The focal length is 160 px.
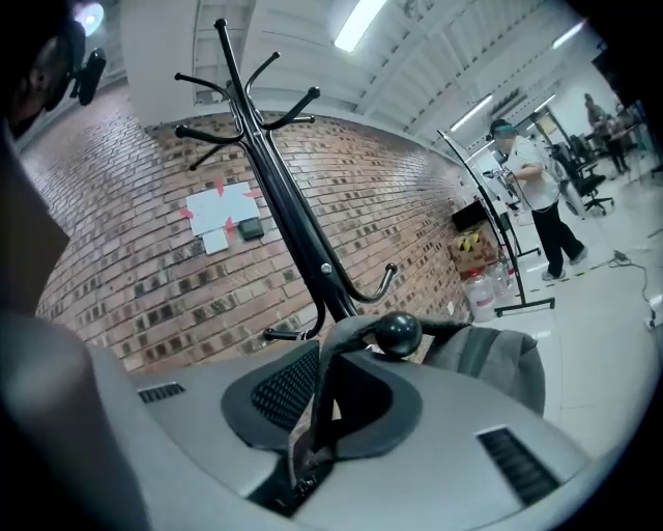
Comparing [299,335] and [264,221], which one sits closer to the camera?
[299,335]

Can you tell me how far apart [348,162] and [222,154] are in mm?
814

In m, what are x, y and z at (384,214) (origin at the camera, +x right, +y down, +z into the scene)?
(0.365, -0.328, 0.990)

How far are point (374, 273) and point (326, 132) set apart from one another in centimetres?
115.7

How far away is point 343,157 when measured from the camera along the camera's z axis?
100.8 centimetres

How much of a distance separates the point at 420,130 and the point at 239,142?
11.420ft

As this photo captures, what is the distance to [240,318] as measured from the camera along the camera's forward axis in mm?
493

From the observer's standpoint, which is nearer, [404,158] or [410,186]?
[410,186]

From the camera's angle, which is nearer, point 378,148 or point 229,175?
point 229,175

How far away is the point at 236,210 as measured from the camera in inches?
23.30

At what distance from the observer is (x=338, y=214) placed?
816 mm

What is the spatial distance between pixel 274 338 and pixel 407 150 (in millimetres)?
2426

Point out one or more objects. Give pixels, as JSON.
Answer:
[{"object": "grey bag", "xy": [496, 364]}]

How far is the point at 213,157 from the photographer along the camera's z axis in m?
0.60

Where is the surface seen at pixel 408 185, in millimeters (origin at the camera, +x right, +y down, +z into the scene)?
(744, -742, 1306)

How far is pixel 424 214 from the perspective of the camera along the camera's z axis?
125.7 cm

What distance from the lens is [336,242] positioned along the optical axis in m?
0.76

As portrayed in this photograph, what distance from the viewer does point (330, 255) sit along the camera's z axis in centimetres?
19.4
